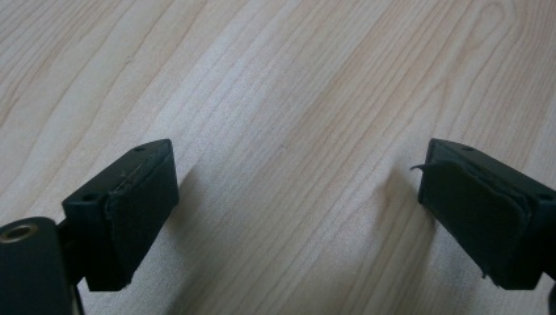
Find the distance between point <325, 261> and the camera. The camera is 9.1 centimeters from point <325, 261>.
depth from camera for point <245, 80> It's about 11.4 centimeters away.
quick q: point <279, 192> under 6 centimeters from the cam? Nope
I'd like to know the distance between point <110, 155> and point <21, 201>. That's roughly 3.2 centimeters.
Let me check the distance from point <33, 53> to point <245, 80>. I'd say 9.1 centimeters.
